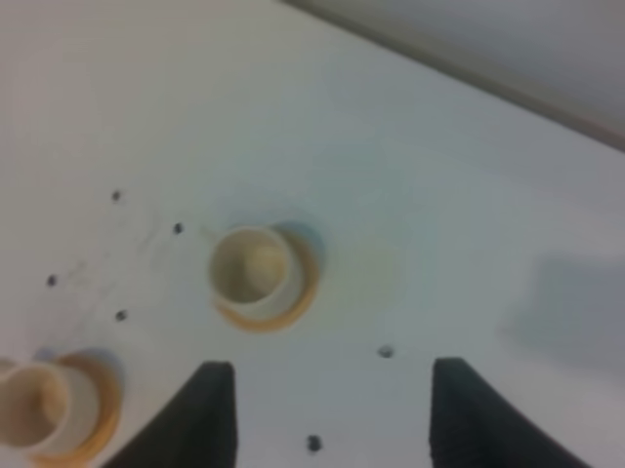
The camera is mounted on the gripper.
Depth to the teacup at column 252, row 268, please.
Around 39.8 centimeters
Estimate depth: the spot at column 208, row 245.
Around 41.5 centimeters
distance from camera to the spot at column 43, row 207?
Around 45.1 centimeters
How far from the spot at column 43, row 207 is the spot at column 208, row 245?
Around 13.7 centimeters
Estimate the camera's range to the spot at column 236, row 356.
Around 38.5 centimeters
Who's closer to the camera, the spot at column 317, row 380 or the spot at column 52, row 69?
The spot at column 317, row 380
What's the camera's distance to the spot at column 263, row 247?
Around 39.3 centimeters
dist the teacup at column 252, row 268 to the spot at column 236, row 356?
Around 5.8 centimeters
